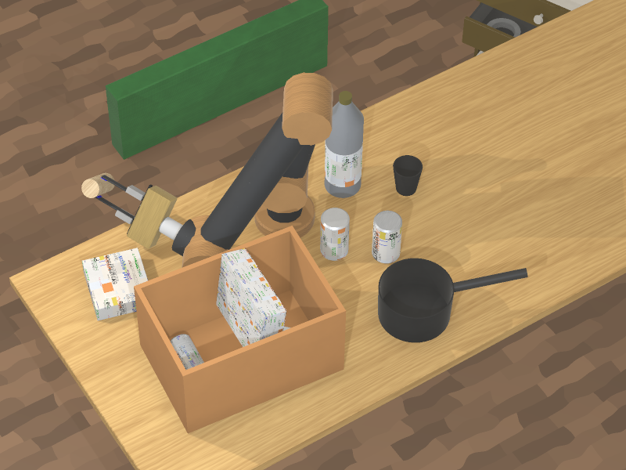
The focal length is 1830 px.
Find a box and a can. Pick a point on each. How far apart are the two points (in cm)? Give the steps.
Box: pixel (114, 282), depth ≈ 415.8 cm
Can: pixel (334, 233), depth ≈ 417.3 cm
Offset across the image ≈ 51.2 cm
Depth offset = 417.3 − 415.8 = 1.5 cm
Total distance = √(offset across the image² + depth offset²) = √(51.2² + 1.5²) = 51.2 cm
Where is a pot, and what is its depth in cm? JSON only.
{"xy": [424, 298], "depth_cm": 418.6}
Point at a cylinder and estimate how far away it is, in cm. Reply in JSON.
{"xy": [96, 186], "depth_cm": 421.0}
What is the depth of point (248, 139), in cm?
561.2
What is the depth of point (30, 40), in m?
5.870
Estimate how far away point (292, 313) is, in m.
4.157
